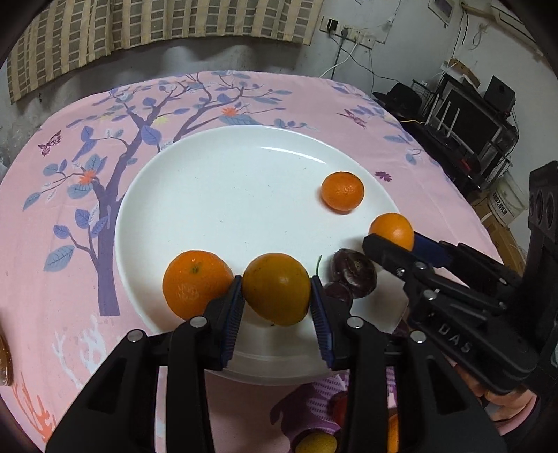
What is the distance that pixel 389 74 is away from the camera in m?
0.887

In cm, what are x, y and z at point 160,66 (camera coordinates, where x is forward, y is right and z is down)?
(60.3, -48.0, -68.0)

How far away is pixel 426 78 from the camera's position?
879mm

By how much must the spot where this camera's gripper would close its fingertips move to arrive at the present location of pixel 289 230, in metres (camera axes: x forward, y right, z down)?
(0.062, 0.012, -0.034)

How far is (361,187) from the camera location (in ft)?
0.650

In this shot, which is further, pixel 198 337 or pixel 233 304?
pixel 233 304

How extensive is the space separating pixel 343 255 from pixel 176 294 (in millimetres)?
120

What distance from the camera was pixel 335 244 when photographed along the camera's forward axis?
0.634ft

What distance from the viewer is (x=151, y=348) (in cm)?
6.4

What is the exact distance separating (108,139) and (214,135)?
17.6cm

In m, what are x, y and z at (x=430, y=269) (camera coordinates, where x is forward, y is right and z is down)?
(0.096, 0.087, 0.022)

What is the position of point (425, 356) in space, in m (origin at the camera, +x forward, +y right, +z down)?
(0.051, 0.052, 0.044)

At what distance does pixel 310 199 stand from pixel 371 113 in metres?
0.387

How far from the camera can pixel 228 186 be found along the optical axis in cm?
20.7

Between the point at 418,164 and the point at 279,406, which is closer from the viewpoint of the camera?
the point at 279,406

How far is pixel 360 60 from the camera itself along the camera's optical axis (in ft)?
2.670

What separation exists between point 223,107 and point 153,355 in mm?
348

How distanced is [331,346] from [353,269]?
92 mm

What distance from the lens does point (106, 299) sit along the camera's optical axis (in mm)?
123

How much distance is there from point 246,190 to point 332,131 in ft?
0.701

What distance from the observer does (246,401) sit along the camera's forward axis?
0.106m

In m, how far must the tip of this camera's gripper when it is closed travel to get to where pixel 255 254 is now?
0.046

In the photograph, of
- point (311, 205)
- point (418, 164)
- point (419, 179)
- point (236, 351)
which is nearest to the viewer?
point (236, 351)

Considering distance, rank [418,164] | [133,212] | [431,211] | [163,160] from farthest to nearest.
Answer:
[418,164], [431,211], [163,160], [133,212]

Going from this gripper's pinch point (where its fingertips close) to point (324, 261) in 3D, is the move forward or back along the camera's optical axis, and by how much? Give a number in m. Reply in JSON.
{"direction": "forward", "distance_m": 0.049}

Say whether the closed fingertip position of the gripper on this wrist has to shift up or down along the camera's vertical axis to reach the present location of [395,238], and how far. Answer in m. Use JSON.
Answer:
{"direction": "up", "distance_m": 0.029}
